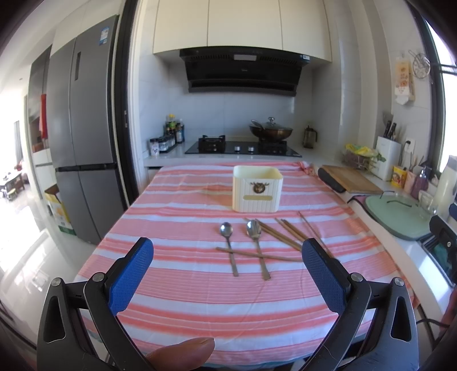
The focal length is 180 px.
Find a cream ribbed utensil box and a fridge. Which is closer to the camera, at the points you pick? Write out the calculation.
Cream ribbed utensil box: at (257, 186), depth: about 54.4 cm
Fridge: at (96, 183), depth: about 100.8 cm
Depths: 54.4 < 100.8
Closer: cream ribbed utensil box
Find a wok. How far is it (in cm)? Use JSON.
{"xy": [272, 131], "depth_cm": 107.8}
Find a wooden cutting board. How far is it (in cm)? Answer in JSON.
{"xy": [350, 178], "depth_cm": 68.3}
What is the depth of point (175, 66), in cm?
122.3
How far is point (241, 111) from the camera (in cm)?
139.8
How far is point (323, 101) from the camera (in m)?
1.104
